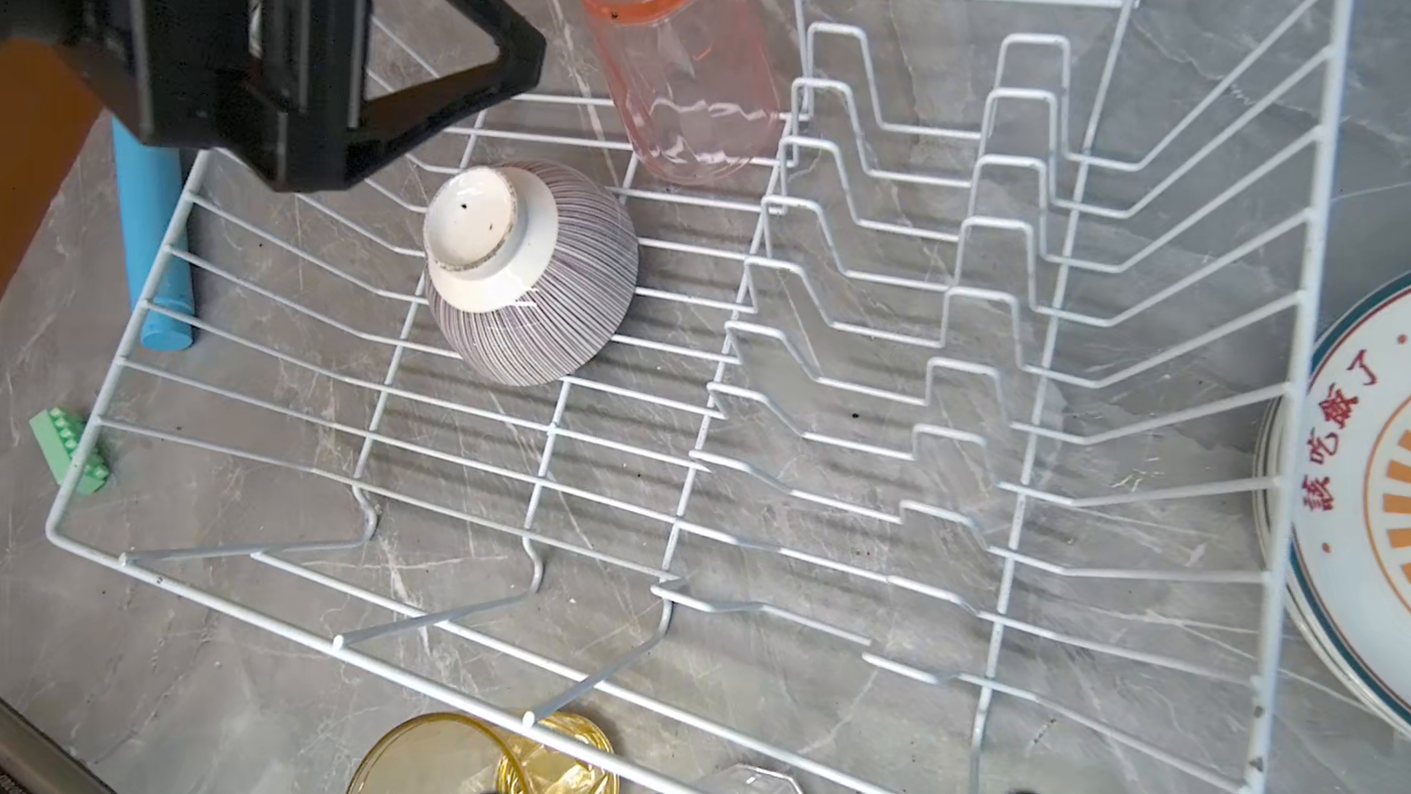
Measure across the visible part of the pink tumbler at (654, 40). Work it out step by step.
Physical span ~ 7.0 cm
Edges: (602, 58), (753, 7)
Span in the image = sqrt((753 - 602)**2 + (58 - 7)**2) = 159 px
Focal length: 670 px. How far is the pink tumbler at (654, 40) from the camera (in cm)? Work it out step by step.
Depth = focal length * physical span / span in the image = 670 * 7.0 / 159 = 29.5 cm
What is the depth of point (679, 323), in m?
0.36
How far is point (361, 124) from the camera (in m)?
0.17
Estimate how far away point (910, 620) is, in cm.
30.4
